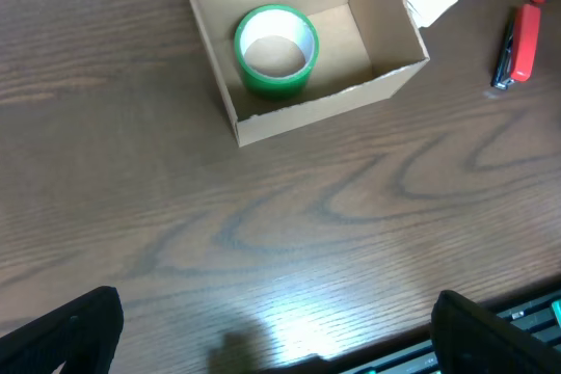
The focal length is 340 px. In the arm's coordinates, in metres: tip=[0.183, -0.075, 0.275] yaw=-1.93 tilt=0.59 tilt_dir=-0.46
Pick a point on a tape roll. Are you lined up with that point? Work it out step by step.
Tape roll: at (273, 20)
Where the gripper would land: (256, 251)
Offset right in the picture ≈ 0.016 m
Offset up in the picture ≈ 0.257 m
Picture right, in the arm's axes = (cos(yaw), sin(yaw)) = (cos(-1.93), sin(-1.93)) = (-0.352, -0.936)
Picture up, in the arm's axes = (-sin(yaw), cos(yaw)) = (0.936, -0.352)
Move = offset right × picture right + offset up × picture up = 0.016 × (-0.352, -0.936) + 0.257 × (0.936, -0.352) = (0.235, -0.105) m
Goal = tip + move = (0.183, -0.075) + (0.235, -0.105) = (0.418, -0.180) m
Length of the move = √(0.235² + (-0.105)²) = 0.257 m
Lined up (within 0.02 m)? 0.257 ≥ 0.02, so no
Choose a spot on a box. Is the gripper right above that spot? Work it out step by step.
Box: at (372, 56)
Where the gripper would land: (256, 251)
Offset right in the picture ≈ 0.137 m
Offset up in the picture ≈ 0.231 m
Picture right, in the arm's axes = (cos(yaw), sin(yaw)) = (cos(-1.93), sin(-1.93)) = (-0.352, -0.936)
Picture up, in the arm's axes = (-sin(yaw), cos(yaw)) = (0.936, -0.352)
Move = offset right × picture right + offset up × picture up = 0.137 × (-0.352, -0.936) + 0.231 × (0.936, -0.352) = (0.168, -0.210) m
Goal = tip + move = (0.183, -0.075) + (0.168, -0.210) = (0.351, -0.285) m
Length of the move = √(0.168² + (-0.210)²) = 0.269 m
Lined up (within 0.02 m)? 0.269 ≥ 0.02, so no
